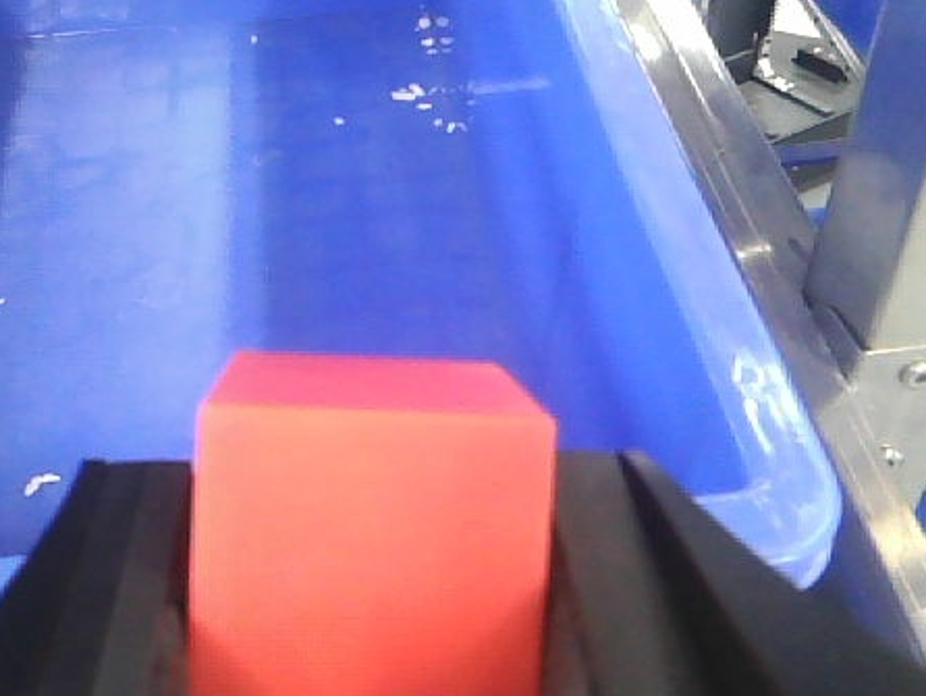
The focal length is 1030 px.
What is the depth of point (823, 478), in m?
0.211
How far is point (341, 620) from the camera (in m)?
0.096
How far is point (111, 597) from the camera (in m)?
0.085
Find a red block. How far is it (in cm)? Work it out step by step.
Pixel: (372, 553)
Edge pixels: (190, 550), (549, 566)
Size in the image = √((549 - 190)² + (566 - 550)²) = 359 px
True size ≈ 3.3 cm
Depth = focal length · true size / size in the image = 1030 · 3.3 / 359 = 9.5 cm
